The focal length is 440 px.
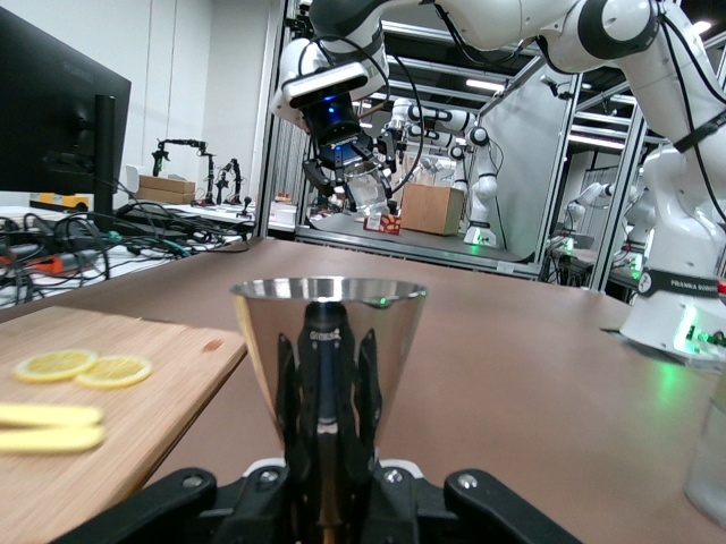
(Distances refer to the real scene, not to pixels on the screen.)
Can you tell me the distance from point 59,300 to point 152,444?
405 mm

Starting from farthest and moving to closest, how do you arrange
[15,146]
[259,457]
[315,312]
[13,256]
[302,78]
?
[15,146], [13,256], [302,78], [259,457], [315,312]

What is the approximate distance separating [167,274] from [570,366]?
0.707 meters

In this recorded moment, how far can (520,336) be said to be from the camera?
2.542 ft

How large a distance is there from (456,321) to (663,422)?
1.209 feet

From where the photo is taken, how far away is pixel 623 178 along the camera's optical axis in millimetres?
1393

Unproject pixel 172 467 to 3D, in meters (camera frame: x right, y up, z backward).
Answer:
(-0.133, -0.131, -0.299)

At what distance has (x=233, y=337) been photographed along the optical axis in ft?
1.683

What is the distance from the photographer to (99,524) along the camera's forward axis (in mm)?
96

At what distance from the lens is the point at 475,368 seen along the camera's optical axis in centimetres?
58.0

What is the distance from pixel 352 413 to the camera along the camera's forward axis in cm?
10.7

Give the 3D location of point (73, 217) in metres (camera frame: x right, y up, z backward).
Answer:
(-0.535, 0.109, -0.793)

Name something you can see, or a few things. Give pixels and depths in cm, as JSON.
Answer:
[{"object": "polished metal cup", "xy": [328, 340], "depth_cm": 10.2}]

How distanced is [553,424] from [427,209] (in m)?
2.603

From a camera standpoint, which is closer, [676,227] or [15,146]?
[676,227]

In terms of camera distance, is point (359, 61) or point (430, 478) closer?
point (430, 478)

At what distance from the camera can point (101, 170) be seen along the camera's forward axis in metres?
0.997

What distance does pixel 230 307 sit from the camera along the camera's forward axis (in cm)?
67.8
